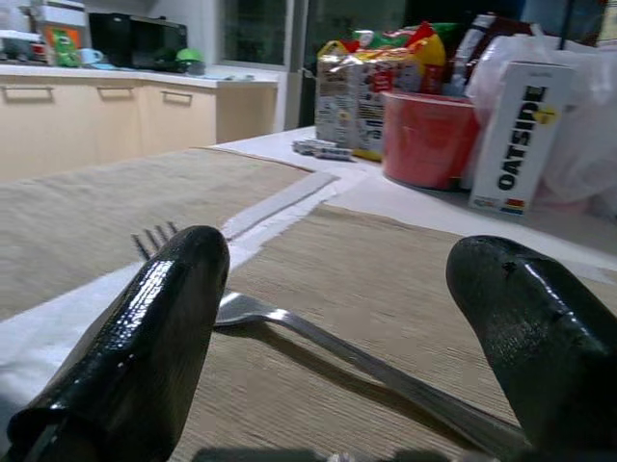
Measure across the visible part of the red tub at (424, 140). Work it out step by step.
Actual span ≈ 8.8 cm
Edge pixels: (385, 139), (473, 143)
Span in pixels = sqrt((473 - 385)^2 + (143 - 139)^2) = 88 px
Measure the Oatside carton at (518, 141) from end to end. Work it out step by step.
Actual span ≈ 11.6 cm
Edge pixels: (496, 210), (544, 64)
Span in pixels = sqrt((544 - 496)^2 + (210 - 64)^2) = 154 px
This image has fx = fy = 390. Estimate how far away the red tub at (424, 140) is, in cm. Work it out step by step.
Distance from the camera = focal length * actual span / span in pixels = 390 * 8.8 / 88 = 39.0 cm
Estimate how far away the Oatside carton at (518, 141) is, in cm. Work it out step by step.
Distance from the camera = focal length * actual span / span in pixels = 390 * 11.6 / 154 = 29.4 cm
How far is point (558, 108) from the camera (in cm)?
28.9
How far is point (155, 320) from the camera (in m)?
0.06
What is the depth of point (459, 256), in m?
0.10
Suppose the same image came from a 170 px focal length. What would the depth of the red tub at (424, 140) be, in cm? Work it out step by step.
Distance from the camera = focal length * actual span / span in pixels = 170 * 8.8 / 88 = 17.0 cm
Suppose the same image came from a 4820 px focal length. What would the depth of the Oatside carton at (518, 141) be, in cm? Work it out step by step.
Distance from the camera = focal length * actual span / span in pixels = 4820 * 11.6 / 154 = 363.1 cm
